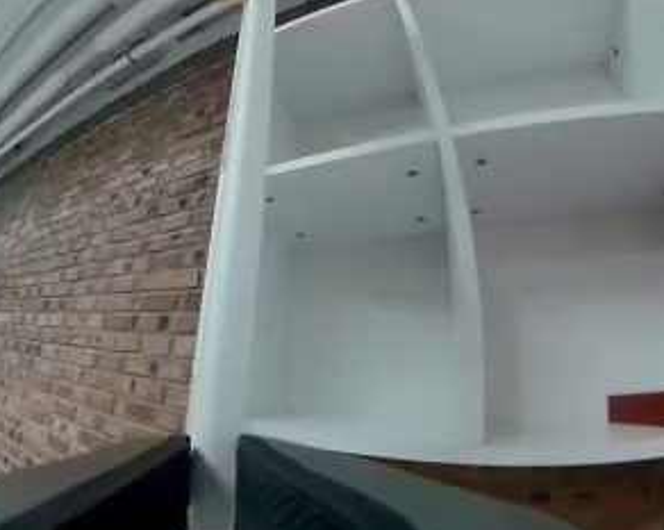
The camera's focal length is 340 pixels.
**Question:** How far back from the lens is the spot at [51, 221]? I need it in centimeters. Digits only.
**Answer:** 115.8

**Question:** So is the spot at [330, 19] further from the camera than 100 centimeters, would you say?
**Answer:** nope

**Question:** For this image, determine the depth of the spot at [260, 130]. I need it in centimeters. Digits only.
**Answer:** 11.6

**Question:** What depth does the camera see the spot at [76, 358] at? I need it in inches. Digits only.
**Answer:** 33.0

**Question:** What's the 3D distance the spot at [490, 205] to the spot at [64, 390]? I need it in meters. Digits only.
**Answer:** 1.187

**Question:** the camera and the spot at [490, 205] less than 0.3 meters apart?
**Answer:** nope

